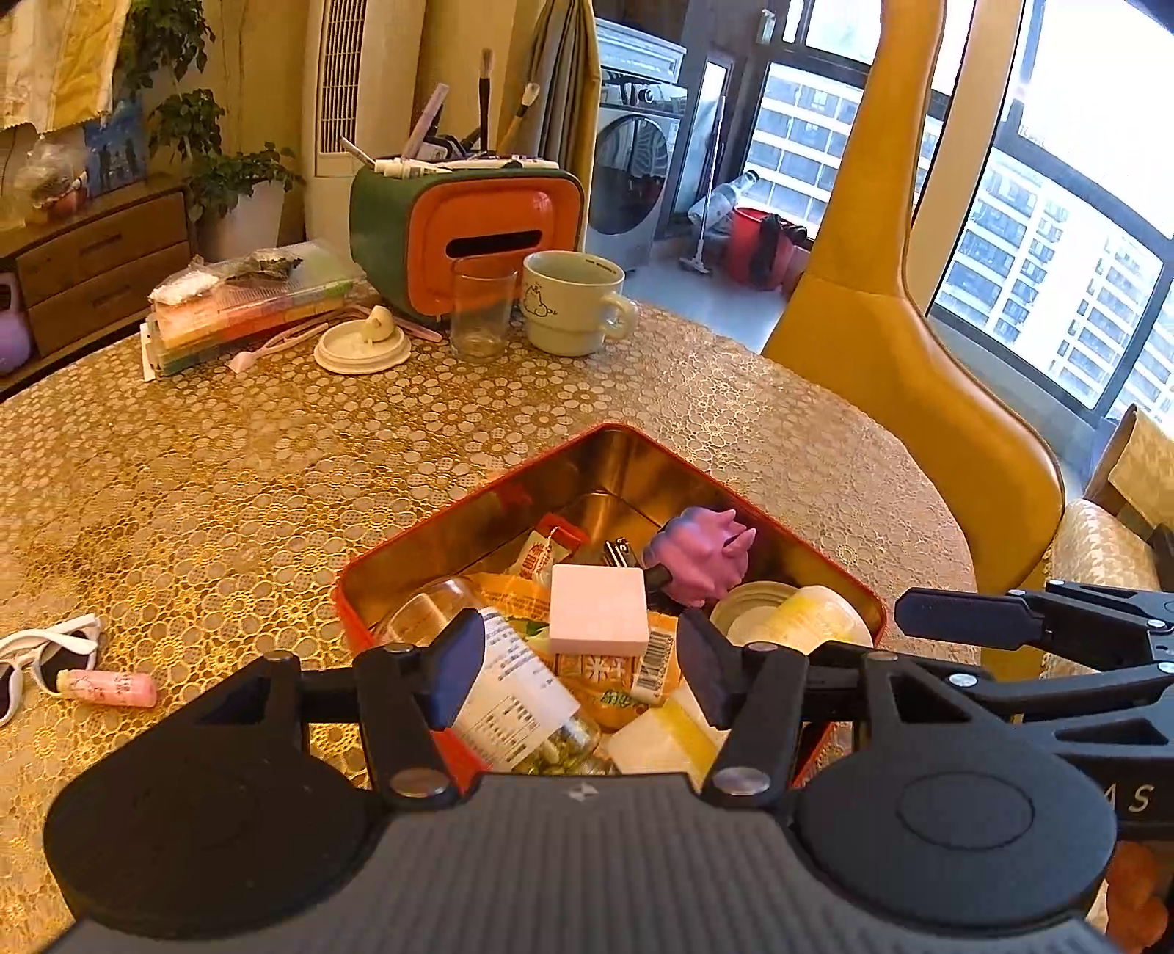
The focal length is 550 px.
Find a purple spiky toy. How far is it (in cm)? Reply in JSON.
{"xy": [703, 548], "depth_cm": 24.9}
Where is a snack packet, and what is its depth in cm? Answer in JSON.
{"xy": [605, 684], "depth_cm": 22.5}
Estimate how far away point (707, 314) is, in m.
2.065
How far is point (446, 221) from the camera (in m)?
0.405
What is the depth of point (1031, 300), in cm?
187.2
